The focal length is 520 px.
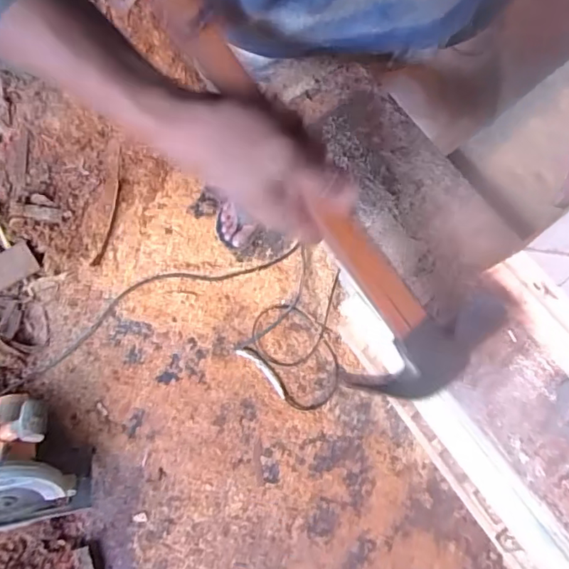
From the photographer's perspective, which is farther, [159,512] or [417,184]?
[159,512]

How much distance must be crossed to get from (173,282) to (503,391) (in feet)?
3.167

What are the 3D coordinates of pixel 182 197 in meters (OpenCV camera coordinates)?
(-0.259, -0.225, 1.291)

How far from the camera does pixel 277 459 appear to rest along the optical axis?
120.8cm

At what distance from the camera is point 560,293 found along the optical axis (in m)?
0.318

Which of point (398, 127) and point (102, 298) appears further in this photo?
point (102, 298)

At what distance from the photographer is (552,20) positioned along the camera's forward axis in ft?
4.659

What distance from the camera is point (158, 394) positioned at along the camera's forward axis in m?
1.228

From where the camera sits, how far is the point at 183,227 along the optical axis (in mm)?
1275

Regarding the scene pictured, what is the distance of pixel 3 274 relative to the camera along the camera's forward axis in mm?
1234

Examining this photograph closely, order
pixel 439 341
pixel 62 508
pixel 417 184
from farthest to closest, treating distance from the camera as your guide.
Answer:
1. pixel 62 508
2. pixel 417 184
3. pixel 439 341

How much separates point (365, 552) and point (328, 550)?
0.262 feet

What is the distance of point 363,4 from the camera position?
1.048ft

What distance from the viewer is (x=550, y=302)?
330mm

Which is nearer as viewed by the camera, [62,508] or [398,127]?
[398,127]

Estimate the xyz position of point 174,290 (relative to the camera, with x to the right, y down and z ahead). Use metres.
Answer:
(-0.265, 0.009, 1.251)

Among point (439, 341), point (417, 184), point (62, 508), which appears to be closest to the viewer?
point (439, 341)

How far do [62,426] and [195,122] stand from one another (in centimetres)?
111.6

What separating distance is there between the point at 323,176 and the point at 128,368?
1032 mm

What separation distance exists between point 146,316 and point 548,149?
0.999 metres

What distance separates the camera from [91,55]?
28.2 cm

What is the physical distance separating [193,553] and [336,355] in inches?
20.63

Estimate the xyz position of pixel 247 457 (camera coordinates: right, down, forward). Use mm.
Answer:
(-82, 380, 1212)
